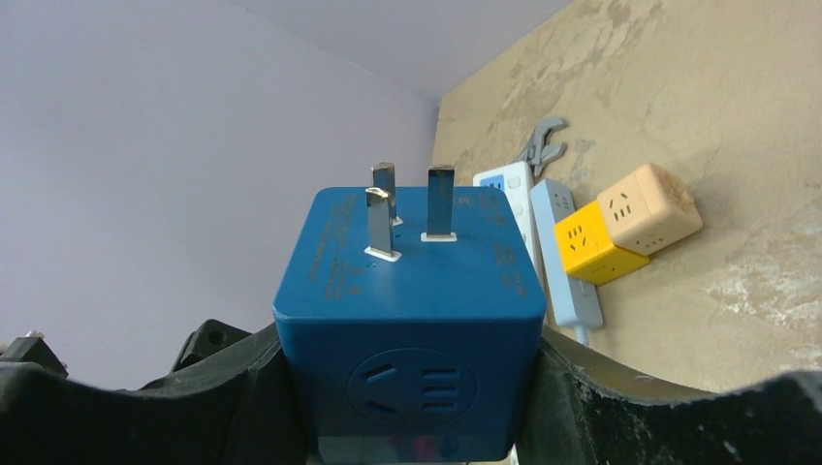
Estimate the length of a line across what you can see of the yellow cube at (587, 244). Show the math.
True span: about 7.8 cm
Opposite edges: (563, 219), (618, 276)
Span in pixels = sqrt((618 - 563)^2 + (276 - 219)^2) = 79 px
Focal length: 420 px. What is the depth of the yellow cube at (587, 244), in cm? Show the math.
Distance = focal length * true span / span in pixels = 420 * 7.8 / 79 = 41.5 cm
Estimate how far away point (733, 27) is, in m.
0.40
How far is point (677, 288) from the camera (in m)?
0.38
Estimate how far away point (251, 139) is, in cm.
67.1
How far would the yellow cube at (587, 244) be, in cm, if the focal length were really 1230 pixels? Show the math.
Distance = focal length * true span / span in pixels = 1230 * 7.8 / 79 = 121.4 cm
